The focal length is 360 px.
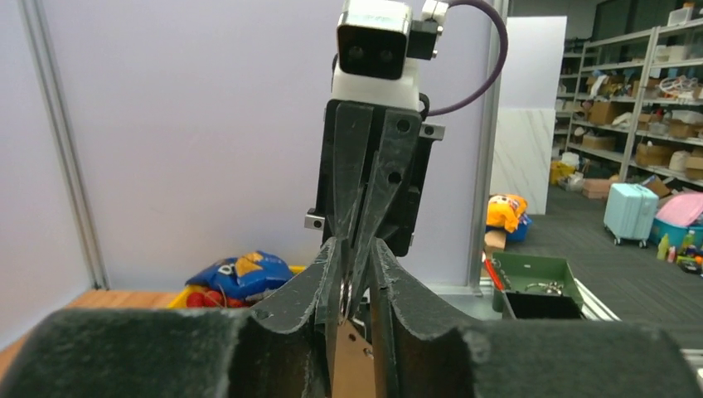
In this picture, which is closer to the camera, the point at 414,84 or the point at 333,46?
the point at 414,84

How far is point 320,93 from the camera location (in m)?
0.831

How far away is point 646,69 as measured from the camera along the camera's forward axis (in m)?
4.363

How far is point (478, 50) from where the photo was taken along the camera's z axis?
0.790m

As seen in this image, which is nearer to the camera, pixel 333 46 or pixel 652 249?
pixel 333 46

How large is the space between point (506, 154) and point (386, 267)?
4158mm

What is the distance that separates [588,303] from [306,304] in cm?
99.3

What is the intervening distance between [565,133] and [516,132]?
117.44 inches

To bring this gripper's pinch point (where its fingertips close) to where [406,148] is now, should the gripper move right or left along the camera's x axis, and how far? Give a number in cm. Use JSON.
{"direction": "right", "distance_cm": 3.0}

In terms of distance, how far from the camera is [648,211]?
3152mm

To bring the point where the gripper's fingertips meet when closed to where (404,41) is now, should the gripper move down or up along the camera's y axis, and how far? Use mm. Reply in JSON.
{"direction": "up", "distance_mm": 108}

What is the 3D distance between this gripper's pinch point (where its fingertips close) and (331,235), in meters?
0.092

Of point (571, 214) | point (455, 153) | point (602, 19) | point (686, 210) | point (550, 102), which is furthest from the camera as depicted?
point (602, 19)

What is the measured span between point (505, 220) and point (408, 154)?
3123 mm

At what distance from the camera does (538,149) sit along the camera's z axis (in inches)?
153.42

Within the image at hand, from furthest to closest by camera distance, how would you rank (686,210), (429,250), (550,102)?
(550,102) > (686,210) > (429,250)

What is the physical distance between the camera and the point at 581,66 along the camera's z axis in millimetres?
5702

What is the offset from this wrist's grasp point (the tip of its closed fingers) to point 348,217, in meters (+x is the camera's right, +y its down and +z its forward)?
(-0.004, -0.009, 0.053)

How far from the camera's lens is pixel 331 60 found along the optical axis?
809 mm

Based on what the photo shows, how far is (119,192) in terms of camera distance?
3.019ft

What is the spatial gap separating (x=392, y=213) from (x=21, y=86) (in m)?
0.965

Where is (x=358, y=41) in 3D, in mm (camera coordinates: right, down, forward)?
(0, -93, 207)

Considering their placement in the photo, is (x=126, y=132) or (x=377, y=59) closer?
(x=377, y=59)

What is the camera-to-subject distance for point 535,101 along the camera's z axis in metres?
3.758

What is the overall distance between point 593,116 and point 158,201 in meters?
6.123

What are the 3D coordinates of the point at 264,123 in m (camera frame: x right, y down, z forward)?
(-0.224, -0.189, 0.856)

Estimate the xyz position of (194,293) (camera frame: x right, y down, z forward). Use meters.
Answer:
(-0.357, 0.200, 0.778)
